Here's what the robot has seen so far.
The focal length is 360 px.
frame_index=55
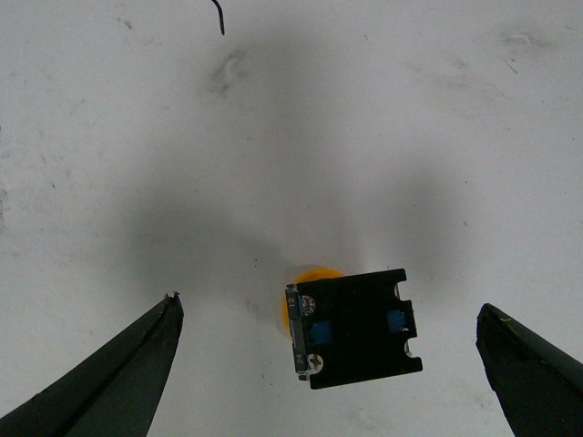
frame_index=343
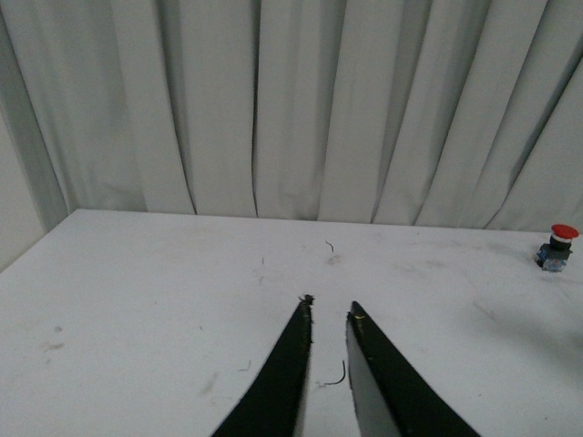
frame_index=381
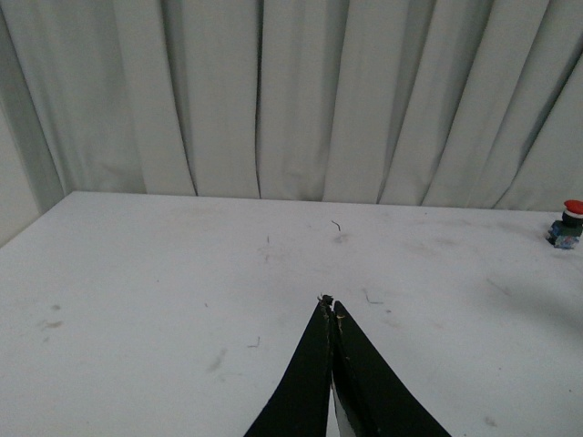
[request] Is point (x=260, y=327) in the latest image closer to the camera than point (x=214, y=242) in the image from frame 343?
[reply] Yes.
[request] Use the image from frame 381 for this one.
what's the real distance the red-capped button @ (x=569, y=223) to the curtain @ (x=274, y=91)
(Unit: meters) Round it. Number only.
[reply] 0.52
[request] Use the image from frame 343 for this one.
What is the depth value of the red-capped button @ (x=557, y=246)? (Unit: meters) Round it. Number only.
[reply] 0.60
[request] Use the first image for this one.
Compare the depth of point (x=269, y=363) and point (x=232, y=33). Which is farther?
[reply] point (x=232, y=33)
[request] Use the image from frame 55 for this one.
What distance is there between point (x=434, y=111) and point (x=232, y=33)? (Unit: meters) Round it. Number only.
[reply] 0.12
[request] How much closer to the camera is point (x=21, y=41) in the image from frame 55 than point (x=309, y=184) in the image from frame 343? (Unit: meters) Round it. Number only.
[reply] 0.48
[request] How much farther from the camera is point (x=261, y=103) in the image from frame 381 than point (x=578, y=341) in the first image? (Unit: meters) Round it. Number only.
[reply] 0.40
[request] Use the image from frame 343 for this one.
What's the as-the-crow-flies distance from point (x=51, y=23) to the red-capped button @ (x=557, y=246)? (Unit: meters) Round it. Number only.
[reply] 0.86
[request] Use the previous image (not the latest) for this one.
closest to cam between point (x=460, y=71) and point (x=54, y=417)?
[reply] point (x=54, y=417)
